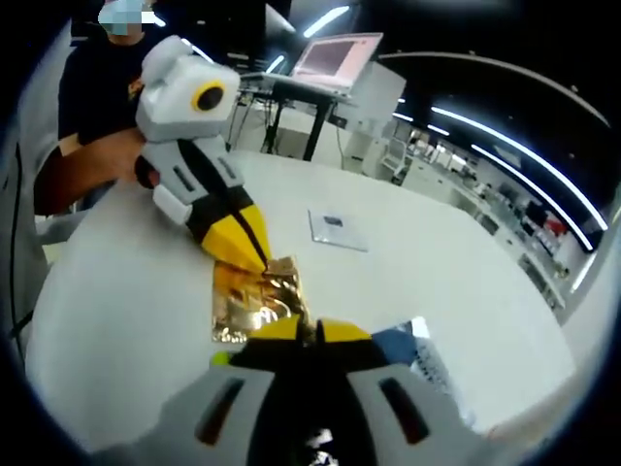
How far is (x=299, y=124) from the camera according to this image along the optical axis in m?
1.721

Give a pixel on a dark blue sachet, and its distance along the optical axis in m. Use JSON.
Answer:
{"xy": [419, 355], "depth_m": 0.119}

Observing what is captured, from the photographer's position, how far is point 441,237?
1.135 feet

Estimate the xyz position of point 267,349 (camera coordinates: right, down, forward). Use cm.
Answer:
(-1.9, 5.3, 8.0)

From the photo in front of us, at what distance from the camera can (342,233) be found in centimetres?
23.3

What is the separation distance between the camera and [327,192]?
32.2 cm

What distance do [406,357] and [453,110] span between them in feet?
18.695

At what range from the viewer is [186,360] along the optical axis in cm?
8.2

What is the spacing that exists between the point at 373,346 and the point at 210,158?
17.6cm

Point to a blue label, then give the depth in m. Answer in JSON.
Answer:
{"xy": [339, 229], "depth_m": 0.239}

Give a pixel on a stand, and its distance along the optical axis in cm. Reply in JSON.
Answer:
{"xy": [318, 126], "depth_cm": 67.2}

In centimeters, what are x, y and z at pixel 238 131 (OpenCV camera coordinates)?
(-60.0, -83.8, 149.6)

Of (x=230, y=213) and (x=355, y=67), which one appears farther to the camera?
(x=355, y=67)

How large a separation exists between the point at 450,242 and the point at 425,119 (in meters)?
5.741

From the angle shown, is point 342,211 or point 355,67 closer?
point 342,211

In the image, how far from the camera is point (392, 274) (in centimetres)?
20.2

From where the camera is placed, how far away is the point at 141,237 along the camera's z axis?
13.1 cm

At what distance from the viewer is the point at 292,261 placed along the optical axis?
0.171m

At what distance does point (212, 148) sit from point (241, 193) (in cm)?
5.4

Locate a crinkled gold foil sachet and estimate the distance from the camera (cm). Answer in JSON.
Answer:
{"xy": [255, 299], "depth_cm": 13.9}

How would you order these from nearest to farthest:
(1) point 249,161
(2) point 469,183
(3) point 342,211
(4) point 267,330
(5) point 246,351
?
(5) point 246,351 < (4) point 267,330 < (3) point 342,211 < (1) point 249,161 < (2) point 469,183
